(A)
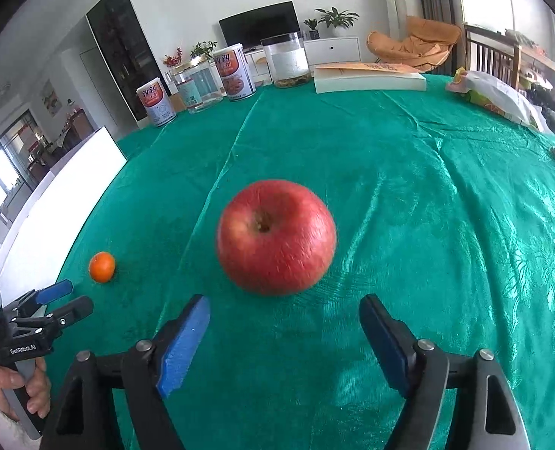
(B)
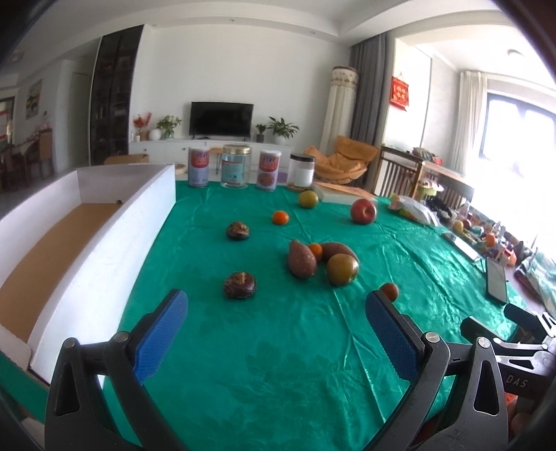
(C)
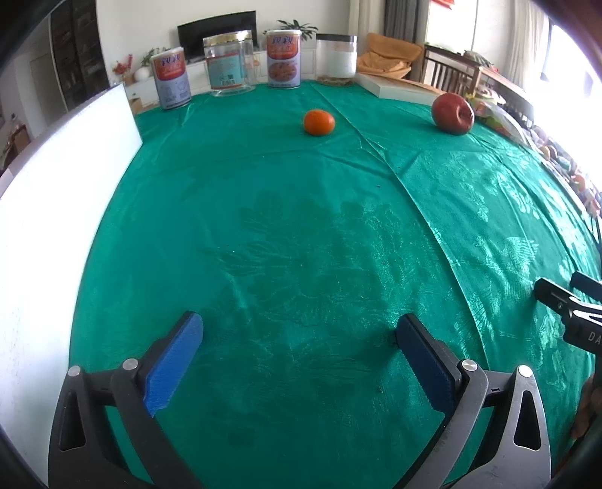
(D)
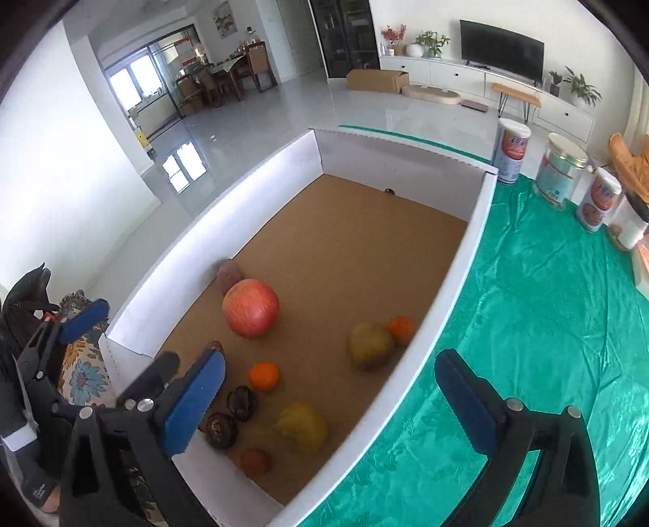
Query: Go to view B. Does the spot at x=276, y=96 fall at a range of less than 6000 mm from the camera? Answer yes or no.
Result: yes
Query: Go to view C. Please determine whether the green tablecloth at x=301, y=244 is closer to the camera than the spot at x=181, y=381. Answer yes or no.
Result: no
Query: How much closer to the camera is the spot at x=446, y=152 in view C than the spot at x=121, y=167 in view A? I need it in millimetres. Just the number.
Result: 167
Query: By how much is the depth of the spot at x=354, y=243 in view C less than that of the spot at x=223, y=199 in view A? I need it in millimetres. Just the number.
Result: 78
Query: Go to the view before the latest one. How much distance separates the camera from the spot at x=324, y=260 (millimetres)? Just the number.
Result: 137
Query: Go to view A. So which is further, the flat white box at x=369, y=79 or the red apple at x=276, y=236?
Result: flat white box
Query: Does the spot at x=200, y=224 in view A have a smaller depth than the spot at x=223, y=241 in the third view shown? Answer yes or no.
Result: no
